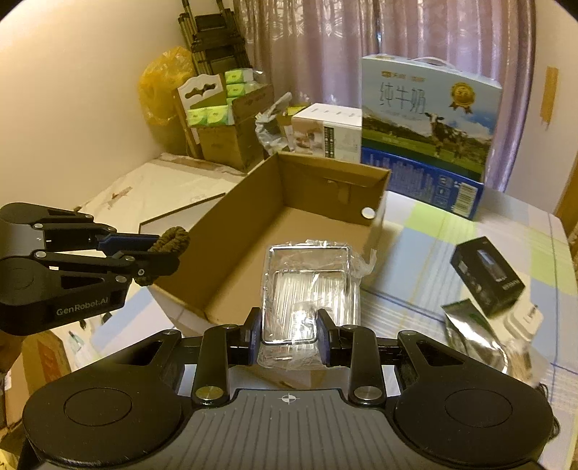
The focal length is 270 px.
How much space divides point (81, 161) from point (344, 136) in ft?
4.827

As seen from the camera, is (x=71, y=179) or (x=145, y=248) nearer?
(x=145, y=248)

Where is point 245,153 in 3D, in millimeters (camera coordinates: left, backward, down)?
(209, -1256, -477)

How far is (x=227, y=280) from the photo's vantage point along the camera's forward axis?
43.5 centimetres

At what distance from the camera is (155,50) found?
1180mm

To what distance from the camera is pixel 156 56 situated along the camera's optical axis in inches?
47.61

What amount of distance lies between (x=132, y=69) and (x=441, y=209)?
5.592ft

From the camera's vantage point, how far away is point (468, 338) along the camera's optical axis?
283mm

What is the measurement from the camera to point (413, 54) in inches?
40.66

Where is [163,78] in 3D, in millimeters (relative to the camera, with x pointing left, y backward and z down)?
(689, -1156, -951)

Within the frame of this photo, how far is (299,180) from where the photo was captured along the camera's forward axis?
1.624 feet

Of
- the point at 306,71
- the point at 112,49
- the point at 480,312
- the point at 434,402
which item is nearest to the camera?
the point at 434,402

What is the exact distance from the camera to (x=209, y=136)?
1.231m

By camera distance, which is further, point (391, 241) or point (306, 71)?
point (306, 71)

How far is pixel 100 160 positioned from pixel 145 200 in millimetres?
509

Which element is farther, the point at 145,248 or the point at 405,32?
the point at 405,32

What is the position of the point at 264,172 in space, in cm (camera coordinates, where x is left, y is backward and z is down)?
(4.0, -45.9, -13.5)

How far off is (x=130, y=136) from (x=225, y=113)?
29.73 inches

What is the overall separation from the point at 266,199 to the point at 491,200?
0.542 meters

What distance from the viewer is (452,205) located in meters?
0.489

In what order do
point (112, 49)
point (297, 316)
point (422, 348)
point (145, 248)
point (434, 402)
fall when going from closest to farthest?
point (434, 402), point (422, 348), point (297, 316), point (145, 248), point (112, 49)

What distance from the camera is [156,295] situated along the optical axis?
0.919 ft

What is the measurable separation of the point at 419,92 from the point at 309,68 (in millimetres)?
1370
